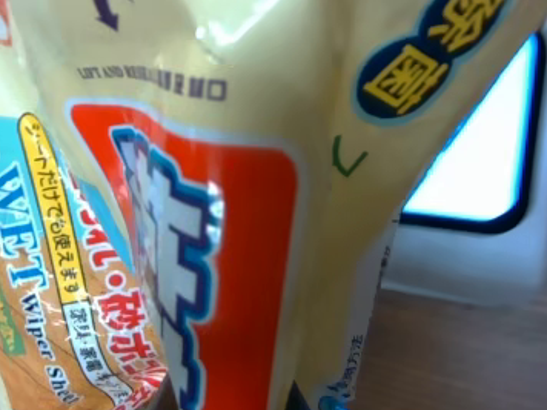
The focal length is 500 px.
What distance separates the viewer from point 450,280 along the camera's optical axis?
220mm

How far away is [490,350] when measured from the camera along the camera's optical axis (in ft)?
0.826

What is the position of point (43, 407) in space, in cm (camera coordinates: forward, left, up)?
(12.6, 6.0, -5.3)

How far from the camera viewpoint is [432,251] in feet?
0.700

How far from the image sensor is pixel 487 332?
0.254 m

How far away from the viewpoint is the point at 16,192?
10.3cm

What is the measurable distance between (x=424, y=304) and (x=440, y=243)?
0.065 m

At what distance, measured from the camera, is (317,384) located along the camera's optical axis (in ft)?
0.288

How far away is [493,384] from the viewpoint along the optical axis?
0.814 ft

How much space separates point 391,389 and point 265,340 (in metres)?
0.220

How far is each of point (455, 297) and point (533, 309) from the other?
35mm

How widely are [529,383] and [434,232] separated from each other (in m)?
0.096

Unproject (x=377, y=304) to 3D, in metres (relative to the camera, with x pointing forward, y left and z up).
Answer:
(0.272, -0.054, -0.053)

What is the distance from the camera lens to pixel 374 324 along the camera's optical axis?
0.270 m

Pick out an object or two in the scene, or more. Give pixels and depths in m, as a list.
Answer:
- white scanner (486, 162): 0.204 m

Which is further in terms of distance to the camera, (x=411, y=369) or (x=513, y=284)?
(x=411, y=369)
